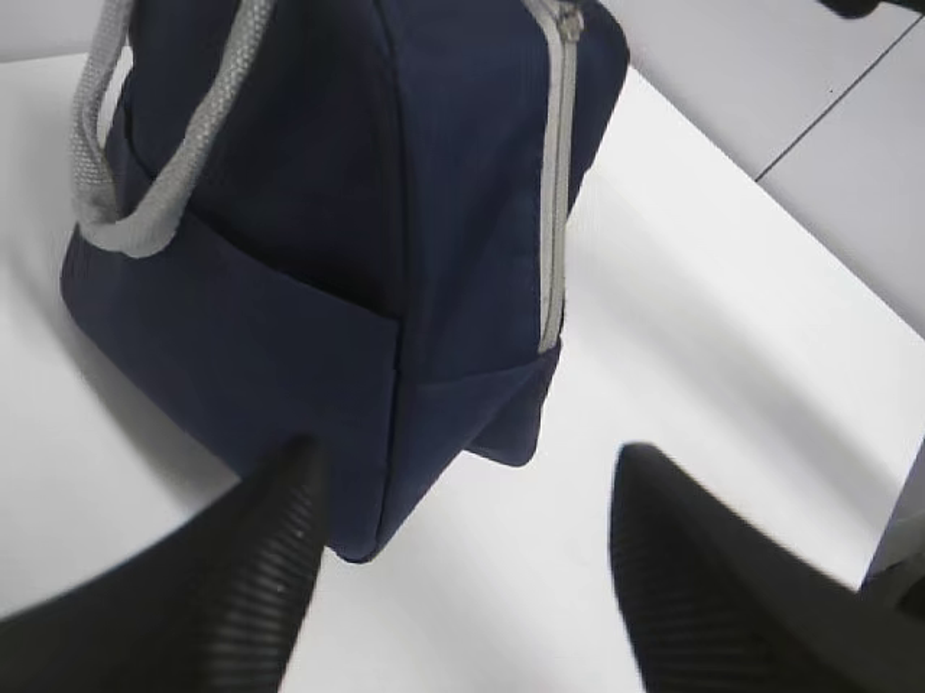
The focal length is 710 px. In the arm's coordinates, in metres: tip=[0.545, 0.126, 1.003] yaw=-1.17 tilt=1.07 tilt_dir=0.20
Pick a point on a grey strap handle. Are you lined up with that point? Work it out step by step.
Grey strap handle: at (142, 234)
Going straight down, the gripper lands: below the picture
Offset right in the picture ≈ -0.084 m
Offset up in the picture ≈ 0.116 m
Picture right, in the arm's axes = (cos(yaw), sin(yaw)) = (cos(-1.17), sin(-1.17)) = (0.390, -0.921)
Picture up, in the arm's axes = (-sin(yaw), cos(yaw)) = (0.921, 0.390)
Move = offset right * picture right + offset up * picture up = -0.084 * (0.390, -0.921) + 0.116 * (0.921, 0.390) = (0.074, 0.123) m
New position = tip + move = (0.545, 0.126) + (0.074, 0.123) = (0.619, 0.249) m
Length of the move = sqrt(0.074^2 + 0.123^2) = 0.144 m
Lined up (within 0.02 m)? 0.144 >= 0.02, so no
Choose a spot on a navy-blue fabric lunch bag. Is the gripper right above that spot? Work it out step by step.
Navy-blue fabric lunch bag: at (315, 251)
Going straight down, the gripper lands: below the picture
Offset right in the picture ≈ -0.031 m
Offset up in the picture ≈ 0.100 m
Picture right, in the arm's axes = (cos(yaw), sin(yaw)) = (cos(-1.17), sin(-1.17)) = (0.390, -0.921)
Picture up, in the arm's axes = (-sin(yaw), cos(yaw)) = (0.921, 0.390)
Move = offset right * picture right + offset up * picture up = -0.031 * (0.390, -0.921) + 0.100 * (0.921, 0.390) = (0.080, 0.068) m
New position = tip + move = (0.545, 0.126) + (0.080, 0.068) = (0.625, 0.194) m
Length of the move = sqrt(0.080^2 + 0.068^2) = 0.105 m
Lined up (within 0.02 m)? 0.105 >= 0.02, so no
